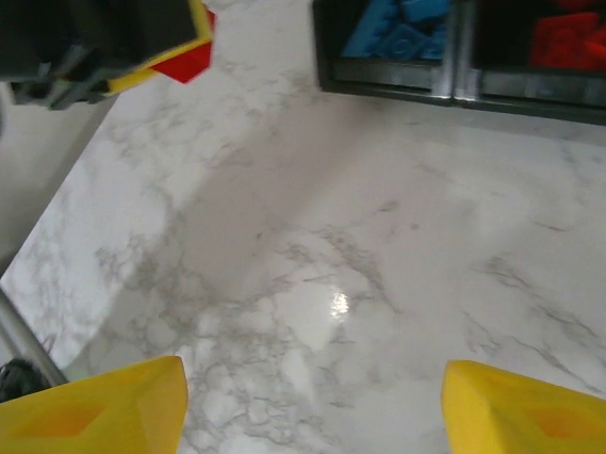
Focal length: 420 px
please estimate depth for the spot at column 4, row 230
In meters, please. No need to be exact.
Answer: I'd estimate 0.61 meters.
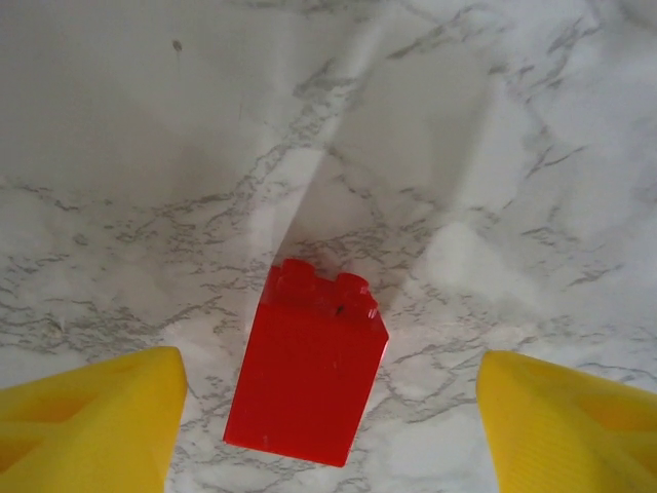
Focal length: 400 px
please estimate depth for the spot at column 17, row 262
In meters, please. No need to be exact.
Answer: I'd estimate 0.12 meters.
